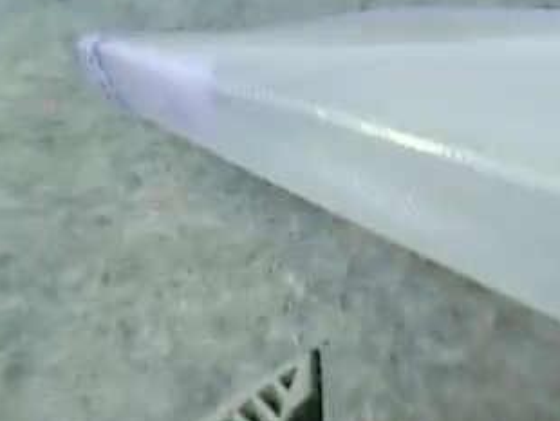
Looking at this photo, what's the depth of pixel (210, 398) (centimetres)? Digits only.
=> 23.7
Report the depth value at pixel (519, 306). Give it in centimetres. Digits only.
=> 25.2
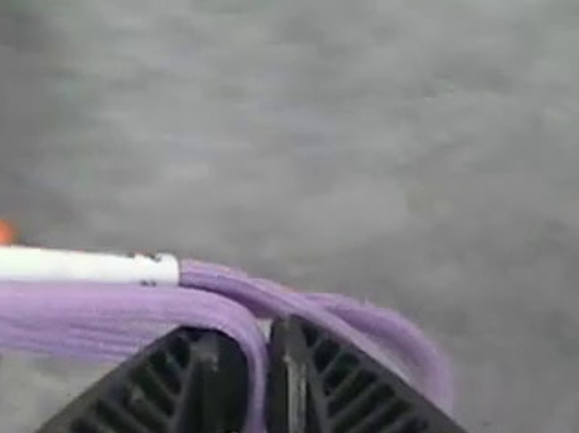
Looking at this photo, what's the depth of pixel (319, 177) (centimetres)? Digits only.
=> 24.5
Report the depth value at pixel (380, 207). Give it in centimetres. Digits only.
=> 24.5
